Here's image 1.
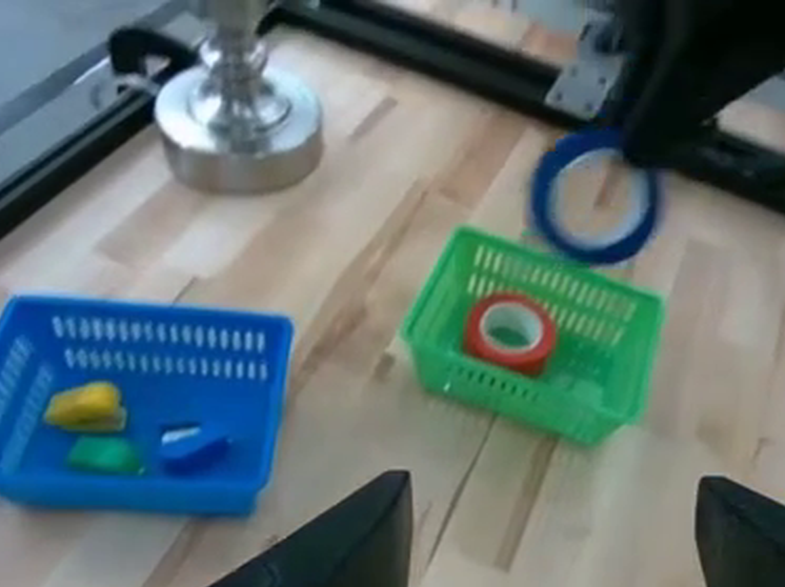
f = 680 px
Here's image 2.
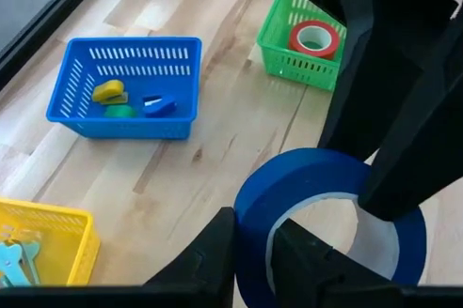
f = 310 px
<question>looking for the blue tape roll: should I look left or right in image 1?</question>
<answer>Right</answer>
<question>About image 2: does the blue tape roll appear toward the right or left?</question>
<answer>Right</answer>
